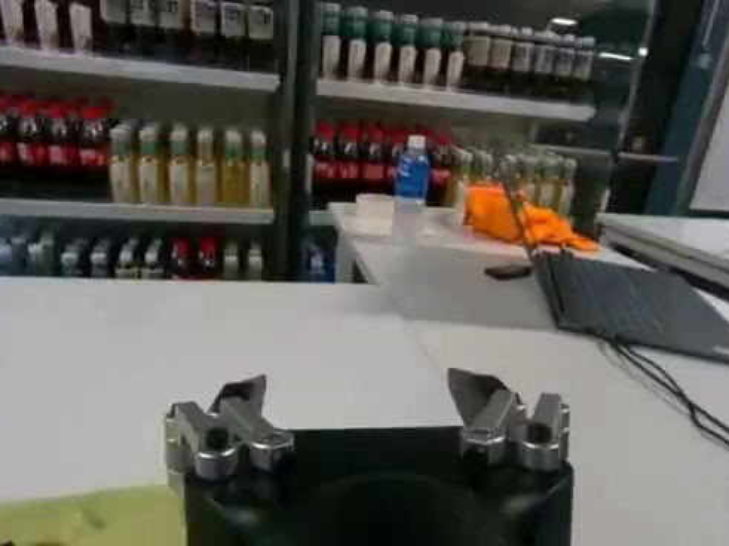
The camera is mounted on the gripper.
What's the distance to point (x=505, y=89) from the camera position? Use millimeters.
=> approximately 1535 millimeters
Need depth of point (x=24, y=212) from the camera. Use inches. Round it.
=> approximately 49 inches
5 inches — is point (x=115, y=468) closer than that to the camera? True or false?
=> false
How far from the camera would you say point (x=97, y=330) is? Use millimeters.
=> approximately 525 millimeters
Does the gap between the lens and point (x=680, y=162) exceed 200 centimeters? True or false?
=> true
